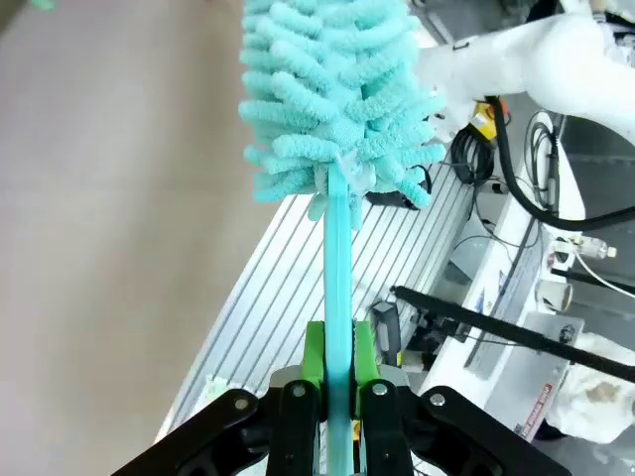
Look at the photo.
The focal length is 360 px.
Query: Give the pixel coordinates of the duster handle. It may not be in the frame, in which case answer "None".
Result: (x=337, y=288)
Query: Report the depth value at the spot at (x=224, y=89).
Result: approximately 36.7 centimeters
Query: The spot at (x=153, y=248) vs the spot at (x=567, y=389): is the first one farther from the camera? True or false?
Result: false
